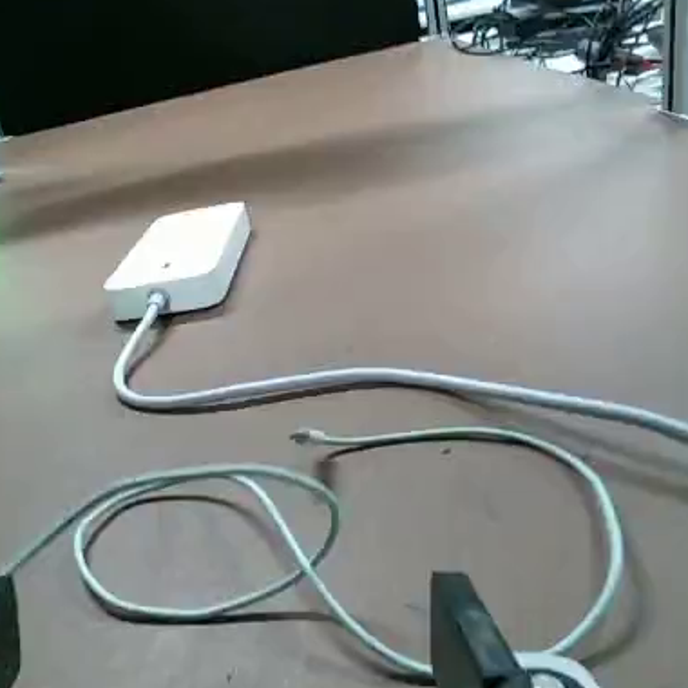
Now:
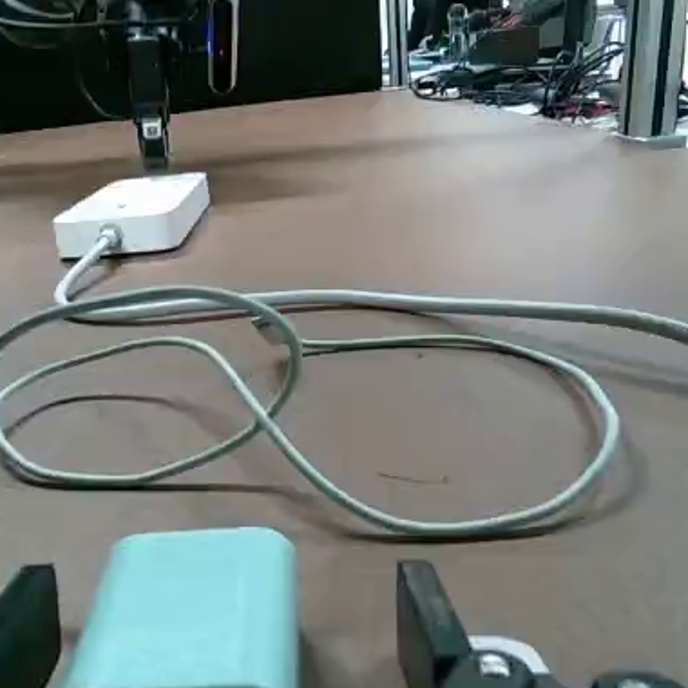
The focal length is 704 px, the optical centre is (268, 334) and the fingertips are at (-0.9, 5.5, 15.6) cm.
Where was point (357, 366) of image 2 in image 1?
[390, 464]
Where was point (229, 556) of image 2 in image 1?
out of view
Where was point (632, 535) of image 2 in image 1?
[637, 674]
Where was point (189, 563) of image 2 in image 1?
out of view
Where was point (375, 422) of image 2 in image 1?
[407, 540]
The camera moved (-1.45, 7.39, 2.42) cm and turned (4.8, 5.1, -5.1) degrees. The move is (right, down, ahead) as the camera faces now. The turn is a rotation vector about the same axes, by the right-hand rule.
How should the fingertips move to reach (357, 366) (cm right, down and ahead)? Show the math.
Match in image 1: (390, 464)
Lens distortion: small
With the camera's turn undone = (390, 464) rotated by (-4.8, -5.1, 5.1) degrees = (313, 532)
Disparity in y = 532 - 366 = 166 px
Pixels from centre = 532 - 334 = 198 px
Depth = (focal length * move down - pixels from centre * move ahead) / disparity = (704 * 7.39 - 198 * 2.42) / 166 = (5202.56 - 479.16) / 166 = 4723.4 / 166 = 28.5 cm
Right of the camera = (x - centre x) * depth / focal length = (357 - 268) * 28.5 / 704 = 3.6 cm
Down from the camera = (y - centre y) * depth / focal length = (366 - 334) * 28.5 / 704 = 1.3 cm
From the fingertips = (right, down, depth) - fingertips = (3.6, 1.3, 28.5) - (-0.9, 5.5, 15.6) = (4.5, -4.2, 12.9) cm
Between the fingers? no
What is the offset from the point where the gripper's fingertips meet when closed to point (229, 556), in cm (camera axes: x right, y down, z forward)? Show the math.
Match in image 1: out of view, so can't triangulate
Estimated depth: about 14.3 cm
Right of the camera = (x - centre x) * depth / focal length = (229 - 268) * 14.3 / 704 = -0.8 cm
Down from the camera = (y - centre y) * depth / focal length = (556 - 334) * 14.3 / 704 = 4.5 cm
From the fingertips = (right, down, depth) - fingertips = (-0.8, 4.5, 14.3) - (-0.9, 5.5, 15.6) = (0.1, -1.0, -1.3) cm
Between the fingers? maybe
